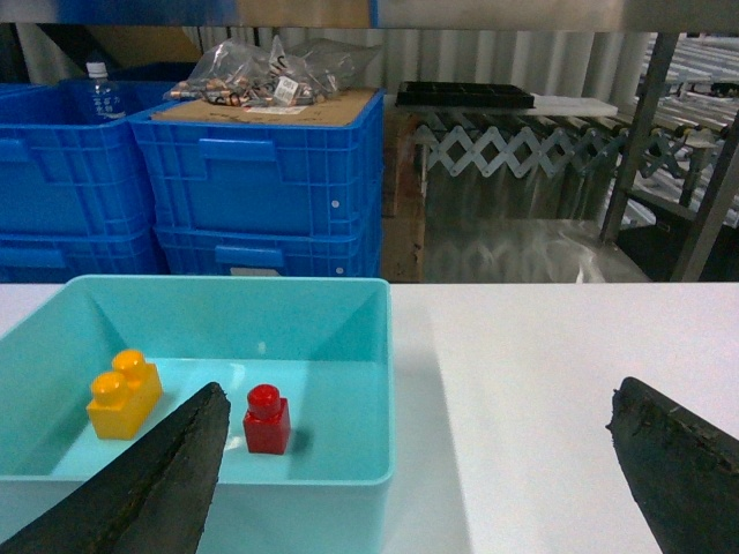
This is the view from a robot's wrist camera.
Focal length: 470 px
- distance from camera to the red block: 14.7 inches
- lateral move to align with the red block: 3.9 inches to the left
